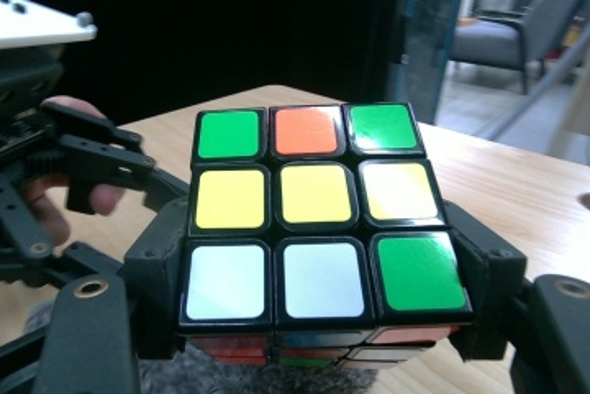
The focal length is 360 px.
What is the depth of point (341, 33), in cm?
137.0
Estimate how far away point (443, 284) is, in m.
0.074
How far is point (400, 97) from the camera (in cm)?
175.3
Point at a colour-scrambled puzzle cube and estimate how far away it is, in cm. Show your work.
Position in the image: (323, 284)
Edge pixels: (189, 235), (449, 235)
Apparent span = 449 − 189 = 260 px
True span ≈ 5.9 cm
Depth = focal length × true span / apparent span = 360 × 5.9 / 260 = 8.2 cm
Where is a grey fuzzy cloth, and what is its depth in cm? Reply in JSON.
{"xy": [187, 373], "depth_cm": 18.6}
